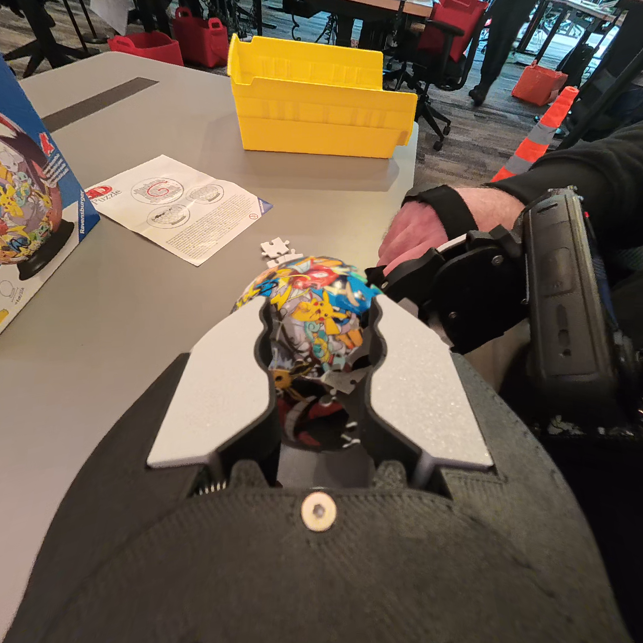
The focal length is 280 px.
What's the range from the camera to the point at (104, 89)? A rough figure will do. Maybe 21 in.
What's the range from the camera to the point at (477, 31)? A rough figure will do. Maybe 69 in.
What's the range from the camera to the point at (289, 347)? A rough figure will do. Maybe 5 in.
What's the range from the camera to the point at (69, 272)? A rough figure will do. Maybe 11 in.
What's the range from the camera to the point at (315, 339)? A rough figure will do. Maybe 5 in.
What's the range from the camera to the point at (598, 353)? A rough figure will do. Maybe 4 in.
